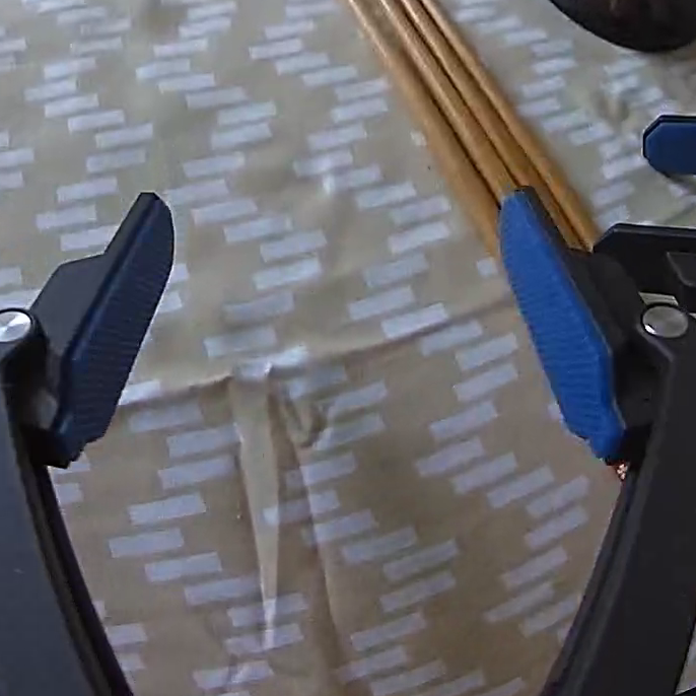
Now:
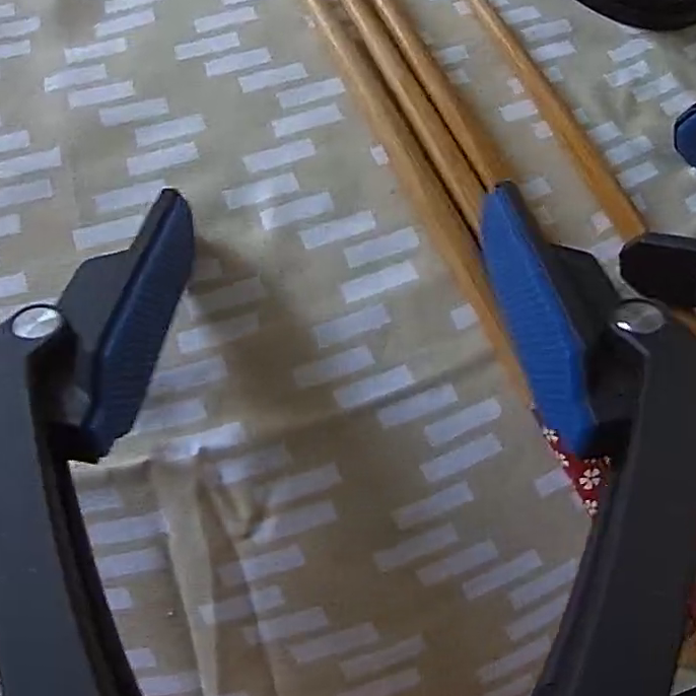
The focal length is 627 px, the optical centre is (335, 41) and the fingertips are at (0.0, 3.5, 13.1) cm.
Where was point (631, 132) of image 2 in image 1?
[623, 131]
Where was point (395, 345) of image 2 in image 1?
[432, 287]
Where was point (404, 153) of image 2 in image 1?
[439, 137]
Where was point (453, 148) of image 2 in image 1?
[478, 133]
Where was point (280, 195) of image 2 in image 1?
[339, 167]
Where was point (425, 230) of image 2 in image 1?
[456, 198]
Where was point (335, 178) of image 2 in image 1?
[382, 155]
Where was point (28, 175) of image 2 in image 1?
[124, 145]
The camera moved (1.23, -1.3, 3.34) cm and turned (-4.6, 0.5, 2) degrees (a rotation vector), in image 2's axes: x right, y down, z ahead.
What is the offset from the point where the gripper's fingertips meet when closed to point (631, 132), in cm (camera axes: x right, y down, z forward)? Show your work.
Match in image 1: (623, 131)
Lens distortion: large, but it mostly cancels out here
Corrected for the turn = (623, 131) rotated by (4.6, -0.5, -2) degrees = (616, 70)
Shift in y = 70 - 132 = -62 px
Pixels from centre = 70 - 41 = 29 px
Depth = (focal length × move down - pixels from centre × move ahead) / shift = (627 × (-1.3) - 29 × 3.34) / (-62) = (-815.1 - 96.86) / (-62) = -911.96 / (-62) = 14.7 cm
Right of the camera ≈ 7.6 cm
Down from the camera ≈ 2.3 cm
Offset = (right, down, depth) - fingertips = (7.6, 2.3, 14.7) - (0.0, 3.5, 13.1) = (7.6, -1.2, 1.6) cm
Between the fingers? no
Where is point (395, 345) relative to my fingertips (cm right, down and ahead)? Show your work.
Match in image 1: (432, 287)
Lens distortion: large, but it mostly cancels out here
Corrected for the turn = (432, 287) rotated by (4.6, -0.5, -2) degrees = (431, 227)
Shift in y = 227 - 345 = -118 px
Pixels from centre = 227 - 41 = 186 px
Depth = (focal length × move down - pixels from centre × move ahead) / shift = (627 × (-1.3) - 186 × 3.34) / (-118) = (-815.1 - 621.24) / (-118) = -1436.34 / (-118) = 12.2 cm
Right of the camera ≈ 1.3 cm
Down from the camera ≈ 6.5 cm
Offset = (right, down, depth) - fingertips = (1.3, 6.5, 12.2) - (0.0, 3.5, 13.1) = (1.3, 3.0, -0.9) cm
Between the fingers? no
